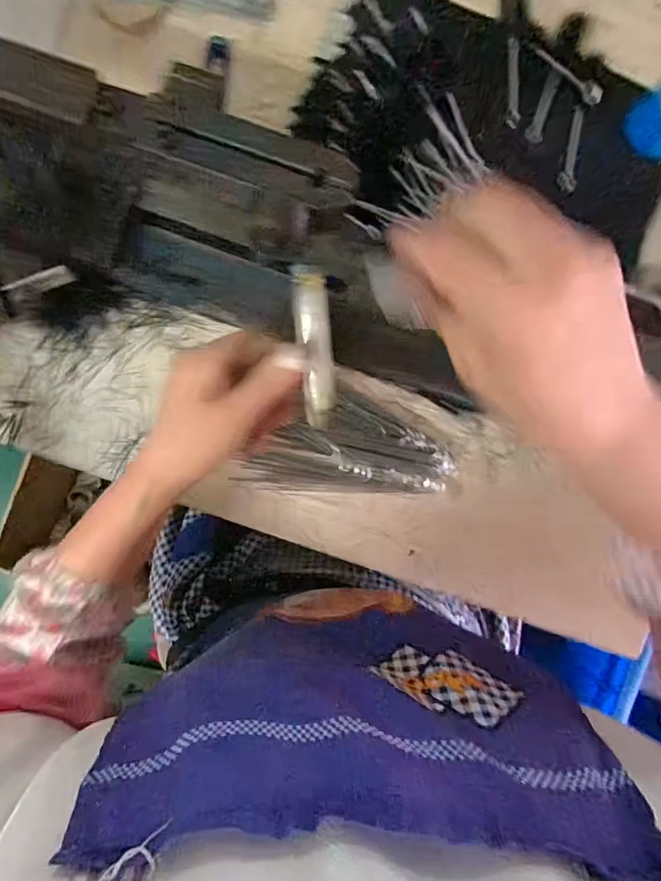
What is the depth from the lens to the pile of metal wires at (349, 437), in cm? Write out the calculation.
Edges: (236, 461), (453, 464)
True span parallel to the image plane ≈ 18.6 cm
Span in pixels = √((453 - 236)² + (464 - 461)²) = 217 px
Focal length ≈ 470 px
Depth = focal length × true span / span in pixels = 470 × 18.6 / 217 = 40.3 cm
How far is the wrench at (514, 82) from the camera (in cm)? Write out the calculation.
Edges: (513, 35), (513, 128)
True span parallel to the image plane ≈ 7.8 cm
Span in pixels = 128 - 35 = 93 px
Depth = focal length × true span / span in pixels = 470 × 7.8 / 93 = 39.4 cm
